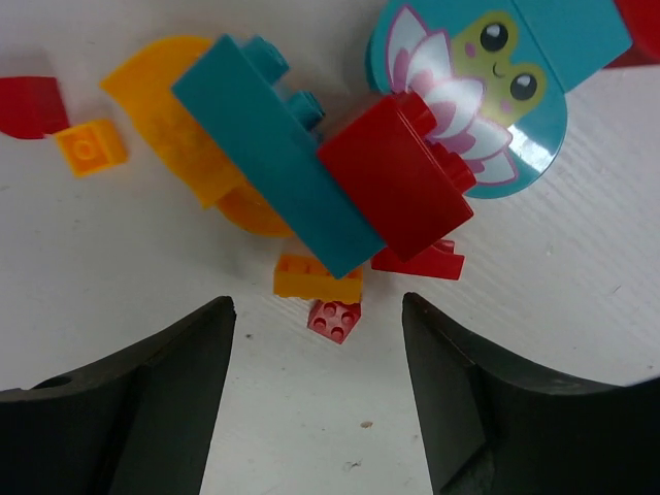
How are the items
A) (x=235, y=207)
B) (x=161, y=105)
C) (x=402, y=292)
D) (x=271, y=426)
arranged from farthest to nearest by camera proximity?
(x=271, y=426)
(x=402, y=292)
(x=235, y=207)
(x=161, y=105)

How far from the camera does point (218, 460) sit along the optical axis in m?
0.203

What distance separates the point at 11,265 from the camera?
16.5cm

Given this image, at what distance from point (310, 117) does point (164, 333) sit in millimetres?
67

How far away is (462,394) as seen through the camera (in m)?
0.081

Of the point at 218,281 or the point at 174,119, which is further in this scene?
the point at 218,281

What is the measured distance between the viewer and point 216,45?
9.0 centimetres

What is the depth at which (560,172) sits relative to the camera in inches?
5.70

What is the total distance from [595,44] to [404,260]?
0.074 m

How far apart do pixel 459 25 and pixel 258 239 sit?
0.098 meters

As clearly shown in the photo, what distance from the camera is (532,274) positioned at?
0.160 meters

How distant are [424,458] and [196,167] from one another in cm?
17.1

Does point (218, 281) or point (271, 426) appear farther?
point (271, 426)

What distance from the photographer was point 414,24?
0.101m

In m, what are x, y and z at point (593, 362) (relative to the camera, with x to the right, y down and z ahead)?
(0.114, 0.049, 0.175)

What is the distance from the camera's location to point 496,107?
0.354 feet

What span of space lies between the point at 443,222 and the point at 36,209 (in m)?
0.154

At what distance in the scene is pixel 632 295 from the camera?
0.163 meters

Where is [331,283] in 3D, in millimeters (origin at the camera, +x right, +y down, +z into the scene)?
(0, 12, 148)

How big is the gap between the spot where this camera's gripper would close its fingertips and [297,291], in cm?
0.9

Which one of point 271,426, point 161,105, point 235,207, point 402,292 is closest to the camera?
point 161,105

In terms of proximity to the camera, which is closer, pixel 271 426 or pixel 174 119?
pixel 174 119

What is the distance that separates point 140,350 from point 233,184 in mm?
59

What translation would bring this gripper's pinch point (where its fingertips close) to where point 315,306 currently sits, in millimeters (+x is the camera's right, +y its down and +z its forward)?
(-2, 4, 18)

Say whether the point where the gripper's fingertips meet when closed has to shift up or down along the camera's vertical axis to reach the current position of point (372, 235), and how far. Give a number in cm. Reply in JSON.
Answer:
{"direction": "up", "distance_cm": 2.3}

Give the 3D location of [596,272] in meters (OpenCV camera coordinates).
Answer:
(0.104, 0.009, 0.159)

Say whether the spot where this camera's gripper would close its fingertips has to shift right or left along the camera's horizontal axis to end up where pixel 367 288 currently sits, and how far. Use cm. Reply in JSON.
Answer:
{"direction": "right", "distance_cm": 2.0}
